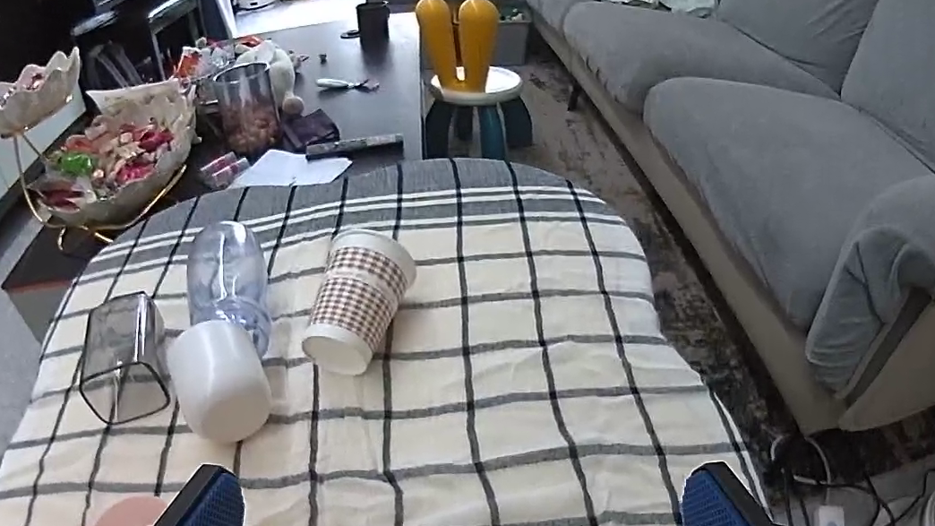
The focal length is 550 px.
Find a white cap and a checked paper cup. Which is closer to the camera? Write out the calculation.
White cap: pixel (218, 375), depth ≈ 33.5 cm
Checked paper cup: pixel (366, 282), depth ≈ 39.5 cm
Compare the depths: 33.5 < 39.5
Answer: white cap
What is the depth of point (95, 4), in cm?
163.8
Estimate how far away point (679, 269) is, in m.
1.23
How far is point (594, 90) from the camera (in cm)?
153.7
